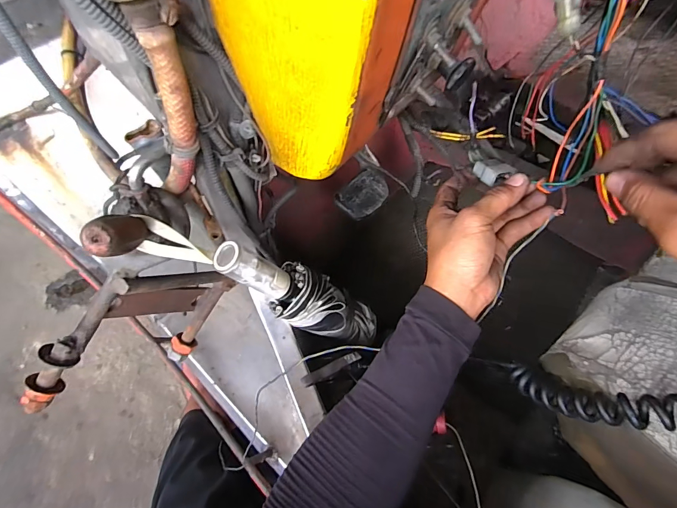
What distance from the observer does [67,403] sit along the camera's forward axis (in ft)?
3.75

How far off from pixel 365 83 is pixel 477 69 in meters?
0.98

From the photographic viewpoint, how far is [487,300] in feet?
1.07

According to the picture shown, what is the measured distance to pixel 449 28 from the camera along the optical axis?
0.861 ft

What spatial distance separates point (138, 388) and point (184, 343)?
0.89 m

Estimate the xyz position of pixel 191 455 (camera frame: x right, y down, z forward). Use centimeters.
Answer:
(-25.9, 35.6, 63.2)

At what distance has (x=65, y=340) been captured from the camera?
1.087 feet

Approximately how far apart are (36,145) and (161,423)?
2.971 feet

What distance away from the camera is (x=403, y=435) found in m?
0.29

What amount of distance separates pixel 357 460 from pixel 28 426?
4.386 ft

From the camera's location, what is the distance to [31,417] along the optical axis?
1109 mm

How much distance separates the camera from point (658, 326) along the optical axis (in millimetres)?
289

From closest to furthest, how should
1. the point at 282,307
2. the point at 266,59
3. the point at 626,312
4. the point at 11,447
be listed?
the point at 266,59, the point at 626,312, the point at 282,307, the point at 11,447

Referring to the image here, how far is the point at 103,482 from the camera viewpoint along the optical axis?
1.03m

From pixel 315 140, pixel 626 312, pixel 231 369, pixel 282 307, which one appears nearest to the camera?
pixel 315 140

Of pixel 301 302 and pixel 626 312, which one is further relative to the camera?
pixel 301 302

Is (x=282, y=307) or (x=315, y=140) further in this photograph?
(x=282, y=307)

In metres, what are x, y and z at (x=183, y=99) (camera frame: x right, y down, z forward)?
(-0.105, -0.104, 0.253)

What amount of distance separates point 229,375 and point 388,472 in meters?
0.46

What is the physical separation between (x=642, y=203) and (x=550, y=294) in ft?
1.83

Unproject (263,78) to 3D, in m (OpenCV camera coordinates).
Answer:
(-0.052, -0.121, 0.261)

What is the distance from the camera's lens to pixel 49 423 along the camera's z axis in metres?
1.11

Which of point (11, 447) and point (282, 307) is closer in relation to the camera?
point (282, 307)
